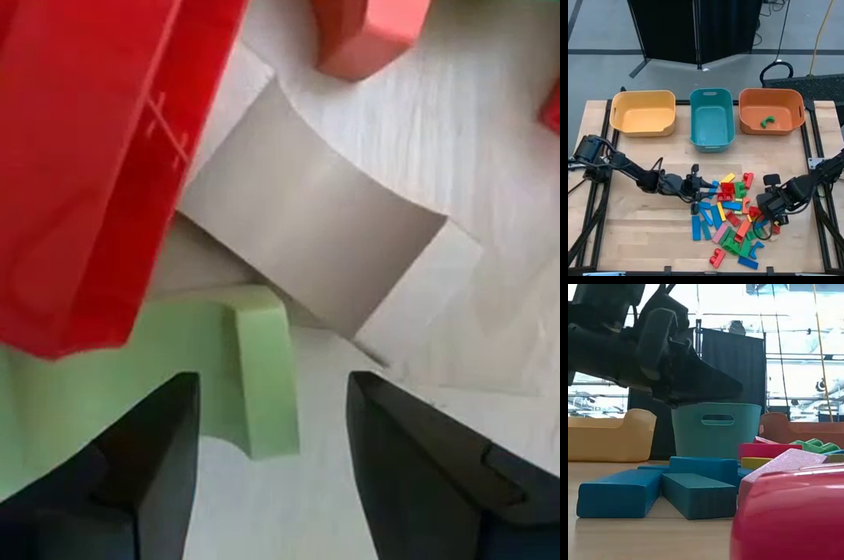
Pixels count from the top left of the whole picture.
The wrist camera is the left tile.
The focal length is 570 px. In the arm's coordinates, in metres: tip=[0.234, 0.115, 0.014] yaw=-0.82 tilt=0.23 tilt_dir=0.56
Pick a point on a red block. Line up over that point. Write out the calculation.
Red block: pixel (70, 172)
Spot straight below the gripper: (273, 391)
Error right in the picture ≈ -0.029 m
Error up in the picture ≈ 0.038 m
Picture right, in the arm's axes = (cos(yaw), sin(yaw)) = (cos(-0.82), sin(-0.82)) = (0.682, -0.731)
Picture up, in the arm's axes = (-sin(yaw), cos(yaw)) = (0.731, 0.682)
Move = error right × picture right + error up × picture up = -0.029 × (0.682, -0.731) + 0.038 × (0.731, 0.682) = (0.008, 0.047) m
Target = tip + move = (0.234, 0.115) + (0.008, 0.047) = (0.242, 0.162) m
Distance to move = √(0.008² + 0.047²) = 0.048 m
Lined up already (within 0.02 m)? 0.048 ≥ 0.02, so no
